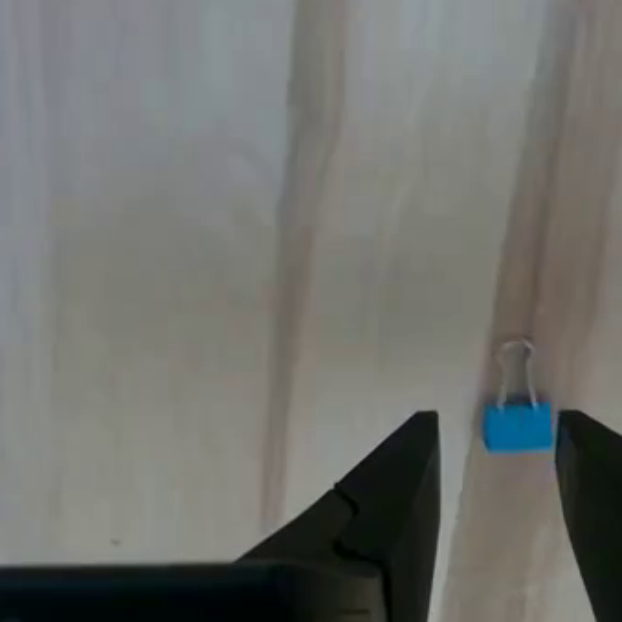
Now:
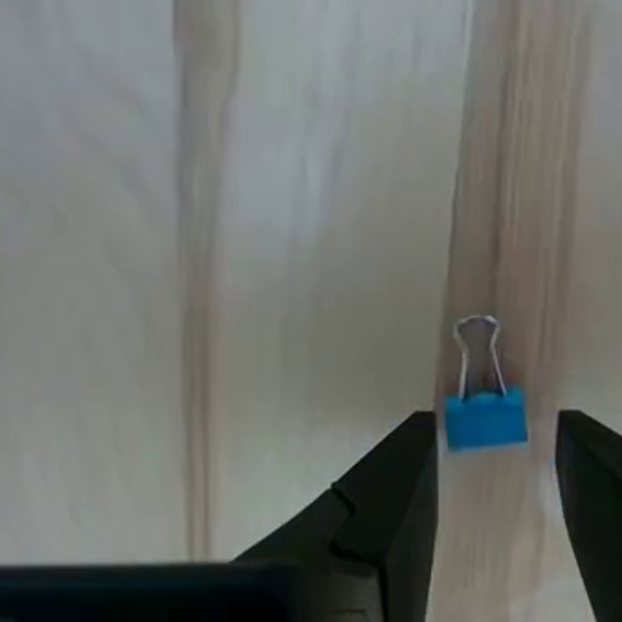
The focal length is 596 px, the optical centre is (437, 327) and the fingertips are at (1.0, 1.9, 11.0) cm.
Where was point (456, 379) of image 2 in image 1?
[495, 392]
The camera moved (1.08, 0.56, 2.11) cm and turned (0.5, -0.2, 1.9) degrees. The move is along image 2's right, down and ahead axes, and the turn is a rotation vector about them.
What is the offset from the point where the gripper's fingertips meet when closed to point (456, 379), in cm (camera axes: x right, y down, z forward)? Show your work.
Match in image 1: (495, 392)
Lens distortion: small
Without the rotation = (495, 392) rotated by (-0.5, 0.2, -1.9) degrees = (499, 395)
Parallax in x = 499 − 456 = 43 px
Pixels from centre = 499 − 437 = 62 px
Depth = (focal length × move right − pixels from centre × move ahead) ÷ parallax = (596 × 1.08 − 62 × 2.11) ÷ 43 = (643.68 − 130.82) ÷ 43 = 512.86 ÷ 43 = 11.9 cm
Right of the camera = (x − centre x) × depth ÷ focal length = (456 − 437) × 11.9 ÷ 596 = 0.4 cm
Down from the camera = (y − centre y) × depth ÷ focal length = (379 − 327) × 11.9 ÷ 596 = 1.0 cm
Offset = (right, down, depth) − fingertips = (0.4, 1.0, 11.9) − (1.0, 1.9, 11.0) = (-0.6, -0.9, 0.9) cm
Is that point where the fingertips would close? maybe
